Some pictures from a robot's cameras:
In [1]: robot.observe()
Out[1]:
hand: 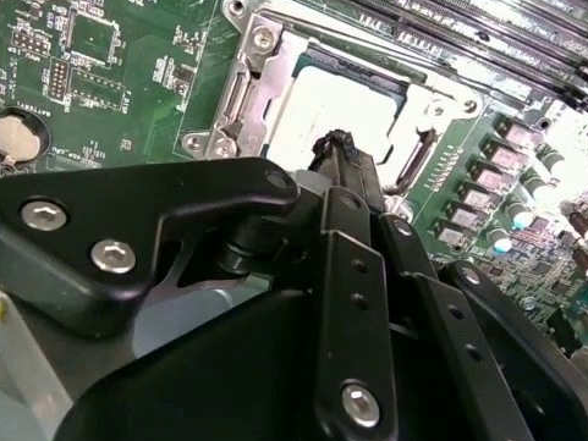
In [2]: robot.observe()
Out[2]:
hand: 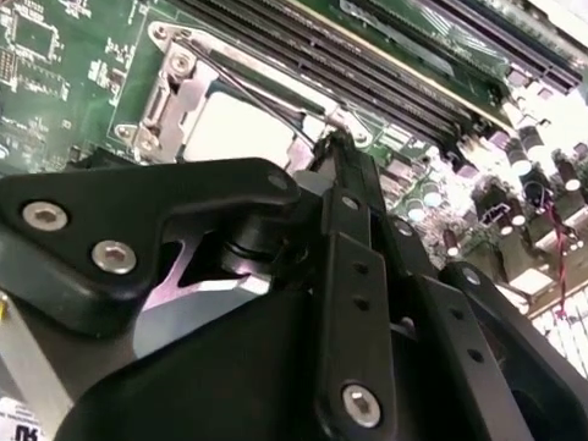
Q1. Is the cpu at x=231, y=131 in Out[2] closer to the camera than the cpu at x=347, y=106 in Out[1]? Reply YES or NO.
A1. NO.

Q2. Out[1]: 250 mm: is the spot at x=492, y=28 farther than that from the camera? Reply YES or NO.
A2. NO.

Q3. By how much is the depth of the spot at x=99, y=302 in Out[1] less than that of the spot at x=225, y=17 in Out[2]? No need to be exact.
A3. 109 mm.

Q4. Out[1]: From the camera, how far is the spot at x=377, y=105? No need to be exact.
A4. 177 mm.

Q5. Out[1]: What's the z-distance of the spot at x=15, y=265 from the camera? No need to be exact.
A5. 71 mm.

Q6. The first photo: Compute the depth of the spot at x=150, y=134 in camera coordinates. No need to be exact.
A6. 196 mm.

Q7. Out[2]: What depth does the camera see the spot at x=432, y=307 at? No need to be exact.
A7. 94 mm.

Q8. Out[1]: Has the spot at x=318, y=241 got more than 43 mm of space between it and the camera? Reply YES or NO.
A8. YES.

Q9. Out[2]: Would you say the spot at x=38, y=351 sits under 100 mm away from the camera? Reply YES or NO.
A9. YES.

